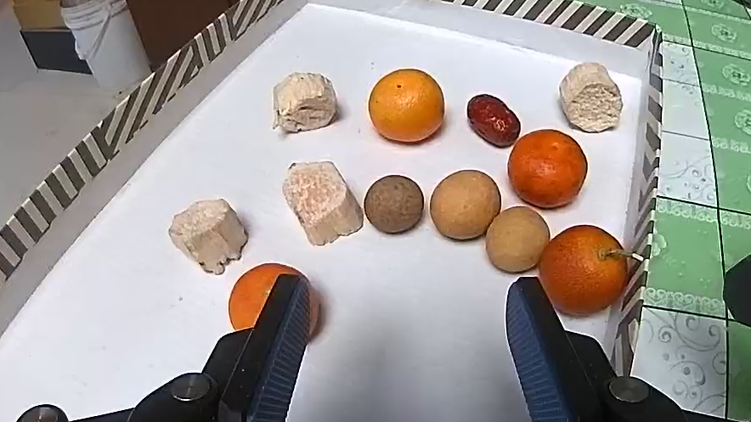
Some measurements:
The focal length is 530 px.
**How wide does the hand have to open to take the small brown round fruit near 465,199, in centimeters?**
approximately 2.6 cm

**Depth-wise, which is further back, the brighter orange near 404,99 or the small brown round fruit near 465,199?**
the brighter orange

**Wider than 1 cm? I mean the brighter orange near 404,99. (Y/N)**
Y

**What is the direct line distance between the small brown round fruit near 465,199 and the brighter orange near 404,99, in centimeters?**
approximately 5.7 cm

